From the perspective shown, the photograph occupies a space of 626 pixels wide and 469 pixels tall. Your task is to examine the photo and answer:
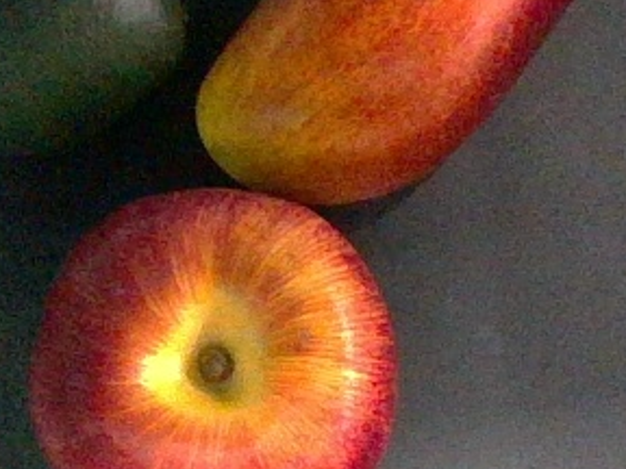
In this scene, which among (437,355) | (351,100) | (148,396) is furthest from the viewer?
(437,355)

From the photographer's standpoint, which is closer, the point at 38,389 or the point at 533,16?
the point at 38,389

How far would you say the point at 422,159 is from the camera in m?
0.195

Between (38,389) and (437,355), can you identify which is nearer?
(38,389)

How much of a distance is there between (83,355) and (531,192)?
133 mm

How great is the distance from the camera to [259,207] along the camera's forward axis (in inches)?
6.56

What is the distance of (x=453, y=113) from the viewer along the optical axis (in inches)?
7.46

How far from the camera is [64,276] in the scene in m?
0.166

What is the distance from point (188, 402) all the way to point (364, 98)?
7.4 cm

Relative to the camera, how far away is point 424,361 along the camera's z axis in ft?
0.736

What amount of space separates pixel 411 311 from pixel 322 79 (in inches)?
2.80

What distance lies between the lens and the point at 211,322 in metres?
0.158

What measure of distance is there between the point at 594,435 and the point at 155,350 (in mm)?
126

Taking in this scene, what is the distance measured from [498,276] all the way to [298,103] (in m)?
0.078

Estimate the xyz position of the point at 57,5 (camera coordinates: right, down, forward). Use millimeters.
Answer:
(-56, -50, 193)

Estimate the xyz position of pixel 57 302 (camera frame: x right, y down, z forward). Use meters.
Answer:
(-0.049, 0.013, 0.163)

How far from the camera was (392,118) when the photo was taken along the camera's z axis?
18.6 centimetres

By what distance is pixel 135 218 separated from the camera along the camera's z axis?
0.165 meters

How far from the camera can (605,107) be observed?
0.794 ft

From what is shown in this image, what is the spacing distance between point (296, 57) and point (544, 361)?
0.339 ft

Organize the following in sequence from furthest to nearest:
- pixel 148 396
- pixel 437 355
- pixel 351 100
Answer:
pixel 437 355 > pixel 351 100 > pixel 148 396

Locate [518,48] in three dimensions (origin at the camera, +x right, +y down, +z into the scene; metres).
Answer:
(0.045, -0.041, 0.196)

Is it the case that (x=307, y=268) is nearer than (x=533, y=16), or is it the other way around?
(x=307, y=268)
